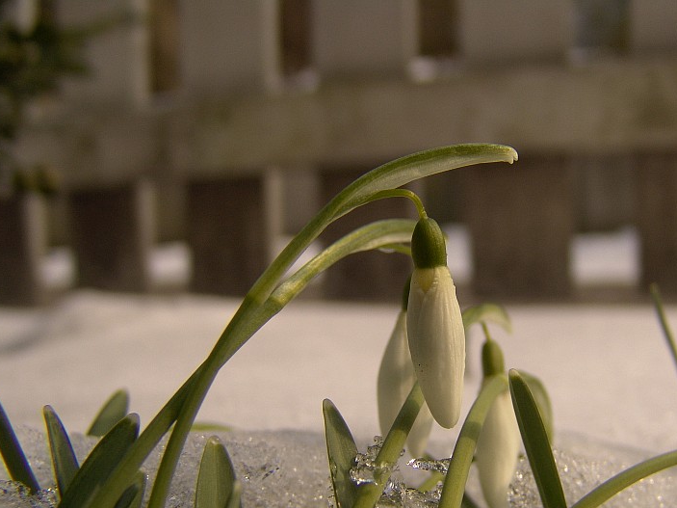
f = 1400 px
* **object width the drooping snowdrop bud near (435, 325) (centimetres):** 0.6
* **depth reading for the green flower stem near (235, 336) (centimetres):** 16.2
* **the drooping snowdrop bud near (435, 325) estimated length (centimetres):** 2.4
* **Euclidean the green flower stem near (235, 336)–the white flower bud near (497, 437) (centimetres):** 4.1
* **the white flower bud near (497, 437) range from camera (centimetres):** 18.5
